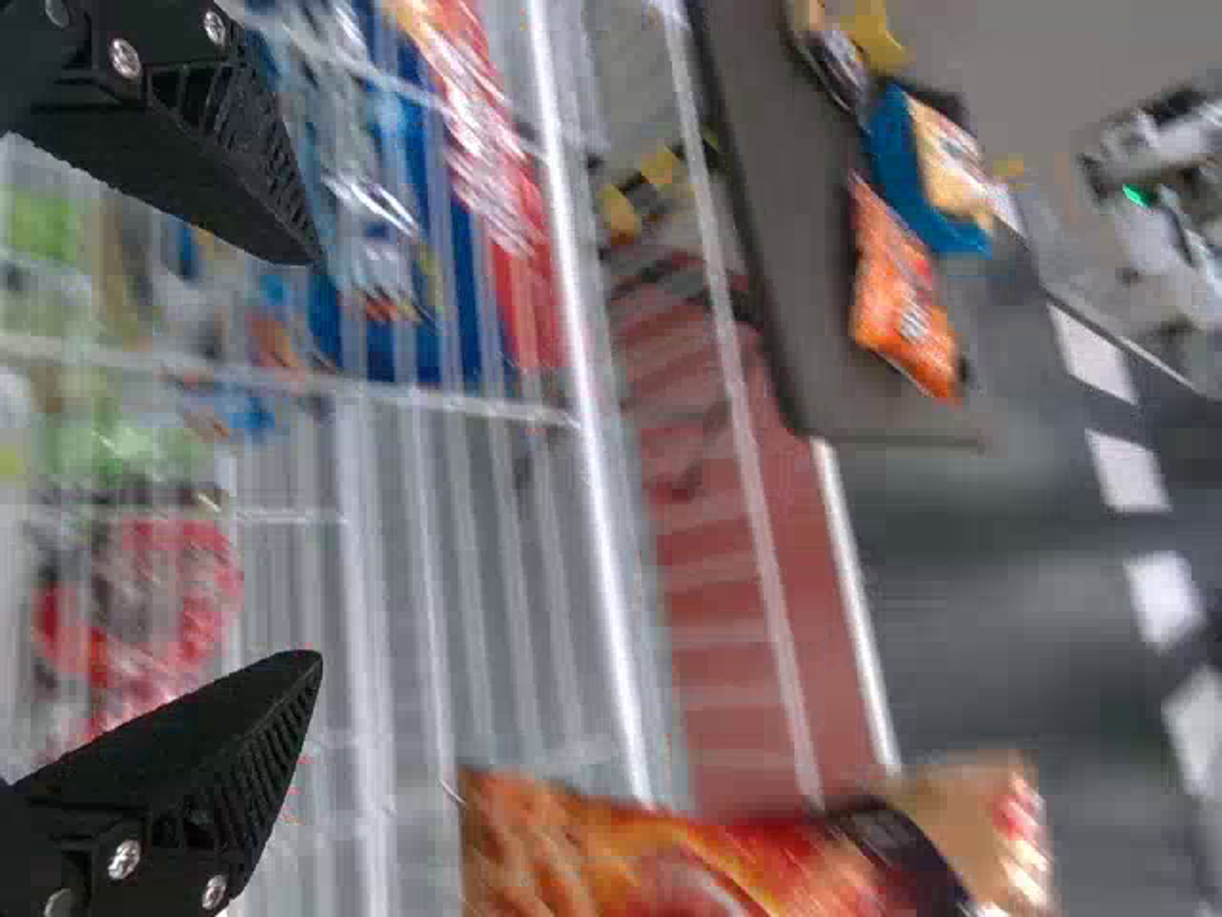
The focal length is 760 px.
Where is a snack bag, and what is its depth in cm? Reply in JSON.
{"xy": [902, 323], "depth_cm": 106.3}
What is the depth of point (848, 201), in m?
1.173
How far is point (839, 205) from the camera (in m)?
1.146
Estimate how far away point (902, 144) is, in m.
1.238
